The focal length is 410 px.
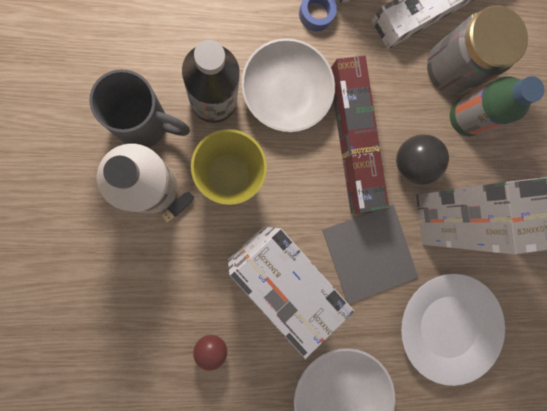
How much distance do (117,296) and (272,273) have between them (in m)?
0.255

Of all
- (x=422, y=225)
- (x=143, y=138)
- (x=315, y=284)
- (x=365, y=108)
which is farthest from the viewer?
(x=422, y=225)

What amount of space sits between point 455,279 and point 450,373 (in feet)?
0.420

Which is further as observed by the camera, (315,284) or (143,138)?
(143,138)

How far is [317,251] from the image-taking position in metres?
0.561

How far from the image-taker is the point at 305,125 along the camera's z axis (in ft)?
1.775

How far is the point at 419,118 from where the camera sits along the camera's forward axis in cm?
58.6

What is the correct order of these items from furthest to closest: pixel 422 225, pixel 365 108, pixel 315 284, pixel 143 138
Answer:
pixel 422 225 → pixel 365 108 → pixel 143 138 → pixel 315 284

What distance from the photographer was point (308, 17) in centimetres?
55.3

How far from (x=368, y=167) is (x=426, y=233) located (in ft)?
0.419

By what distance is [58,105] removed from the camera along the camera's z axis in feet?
1.732

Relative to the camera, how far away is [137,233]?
1.749 feet

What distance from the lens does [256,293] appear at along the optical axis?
374 millimetres

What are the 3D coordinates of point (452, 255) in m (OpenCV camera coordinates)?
(0.255, 0.070, 0.584)

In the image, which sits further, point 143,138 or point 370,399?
point 370,399

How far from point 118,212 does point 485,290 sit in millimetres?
508

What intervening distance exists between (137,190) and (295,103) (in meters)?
0.259

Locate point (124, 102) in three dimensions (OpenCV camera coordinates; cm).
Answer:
(-19.3, -13.3, 53.1)

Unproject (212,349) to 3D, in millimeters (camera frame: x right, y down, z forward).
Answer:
(-74, 174, 499)

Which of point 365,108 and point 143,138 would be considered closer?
point 143,138

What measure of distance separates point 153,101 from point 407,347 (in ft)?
1.473

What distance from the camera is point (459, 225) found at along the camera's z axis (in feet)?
1.582

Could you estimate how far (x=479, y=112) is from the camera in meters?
0.526
